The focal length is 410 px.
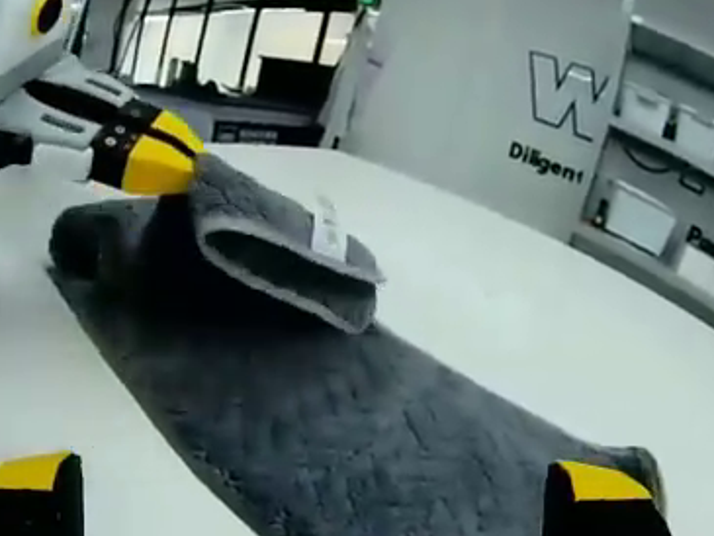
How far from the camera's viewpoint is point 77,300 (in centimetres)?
23.8

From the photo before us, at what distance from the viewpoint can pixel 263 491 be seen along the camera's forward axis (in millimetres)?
154

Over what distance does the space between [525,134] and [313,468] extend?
8.831ft

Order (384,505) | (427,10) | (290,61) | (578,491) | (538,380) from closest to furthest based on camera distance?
(578,491) < (384,505) < (538,380) < (427,10) < (290,61)

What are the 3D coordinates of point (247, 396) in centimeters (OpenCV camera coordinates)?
(-5.6, 6.8, 20.5)

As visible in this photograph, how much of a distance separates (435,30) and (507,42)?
50.6cm

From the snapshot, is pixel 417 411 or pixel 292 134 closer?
pixel 417 411

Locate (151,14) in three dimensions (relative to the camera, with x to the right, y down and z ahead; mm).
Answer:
(-3014, -3967, 4923)

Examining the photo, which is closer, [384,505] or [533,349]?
[384,505]

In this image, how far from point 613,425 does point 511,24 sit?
2.764m

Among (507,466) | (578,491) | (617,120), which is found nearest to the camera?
(578,491)

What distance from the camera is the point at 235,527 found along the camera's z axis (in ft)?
0.464

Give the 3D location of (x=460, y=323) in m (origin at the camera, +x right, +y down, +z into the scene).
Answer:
(0.097, 0.051, 0.375)

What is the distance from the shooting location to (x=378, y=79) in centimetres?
273.0

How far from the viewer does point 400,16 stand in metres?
2.545

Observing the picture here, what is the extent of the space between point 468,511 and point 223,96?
274.9cm

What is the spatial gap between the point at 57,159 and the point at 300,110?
115.10 inches

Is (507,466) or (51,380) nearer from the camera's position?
(51,380)

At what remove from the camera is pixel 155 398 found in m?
0.187

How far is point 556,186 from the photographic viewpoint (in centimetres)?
238.9

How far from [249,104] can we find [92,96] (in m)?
2.537

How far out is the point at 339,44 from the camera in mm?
3547

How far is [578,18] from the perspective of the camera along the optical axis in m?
2.044
